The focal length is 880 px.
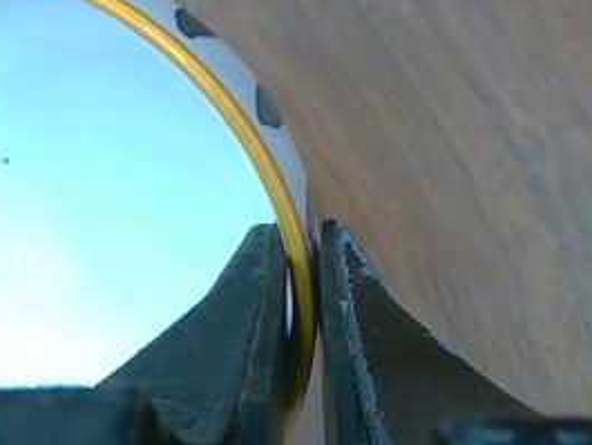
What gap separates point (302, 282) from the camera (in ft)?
0.417

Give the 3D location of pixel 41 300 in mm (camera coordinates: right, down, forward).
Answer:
(-48, 15, 170)

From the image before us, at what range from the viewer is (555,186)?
0.305 meters

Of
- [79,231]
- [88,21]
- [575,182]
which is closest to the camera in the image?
[88,21]

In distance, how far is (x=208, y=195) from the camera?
15.5cm

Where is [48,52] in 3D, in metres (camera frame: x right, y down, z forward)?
(-0.043, -0.030, 0.152)

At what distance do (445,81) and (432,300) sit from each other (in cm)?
7.7

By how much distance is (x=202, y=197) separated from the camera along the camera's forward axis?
0.511 ft

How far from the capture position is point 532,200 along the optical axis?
12.03 inches

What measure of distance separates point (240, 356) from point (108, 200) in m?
0.080

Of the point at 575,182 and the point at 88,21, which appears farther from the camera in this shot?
the point at 575,182

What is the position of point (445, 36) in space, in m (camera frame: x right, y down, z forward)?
(0.053, -0.066, 0.309)

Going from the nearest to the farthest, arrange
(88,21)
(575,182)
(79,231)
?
(88,21) < (79,231) < (575,182)

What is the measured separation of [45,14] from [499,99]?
0.198 metres

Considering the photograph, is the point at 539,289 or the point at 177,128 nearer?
the point at 177,128

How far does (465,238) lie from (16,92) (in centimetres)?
19.0

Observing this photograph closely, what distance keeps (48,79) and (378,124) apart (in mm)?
175

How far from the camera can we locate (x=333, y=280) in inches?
4.52

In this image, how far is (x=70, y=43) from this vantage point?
0.491ft

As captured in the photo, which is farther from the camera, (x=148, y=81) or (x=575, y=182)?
(x=575, y=182)

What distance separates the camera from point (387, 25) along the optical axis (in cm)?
31.2

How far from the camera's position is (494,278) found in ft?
1.010

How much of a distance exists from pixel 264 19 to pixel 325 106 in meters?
0.039
